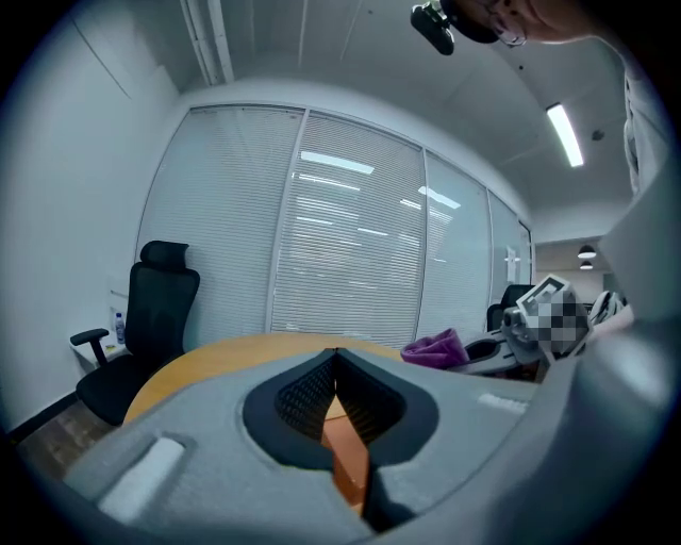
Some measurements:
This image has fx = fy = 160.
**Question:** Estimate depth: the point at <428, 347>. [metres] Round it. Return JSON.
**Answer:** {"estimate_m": 0.18}

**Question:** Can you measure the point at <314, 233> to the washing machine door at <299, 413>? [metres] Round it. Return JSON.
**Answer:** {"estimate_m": null}

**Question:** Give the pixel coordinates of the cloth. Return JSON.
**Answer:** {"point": [436, 349]}

